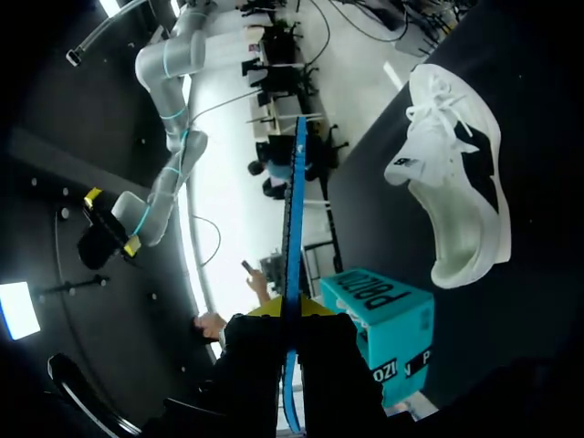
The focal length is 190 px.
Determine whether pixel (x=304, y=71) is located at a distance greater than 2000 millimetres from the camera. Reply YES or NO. YES
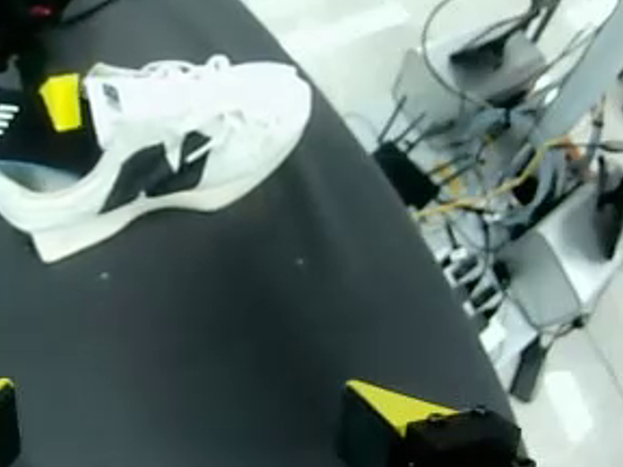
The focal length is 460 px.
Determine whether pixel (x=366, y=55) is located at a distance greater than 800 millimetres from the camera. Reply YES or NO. YES
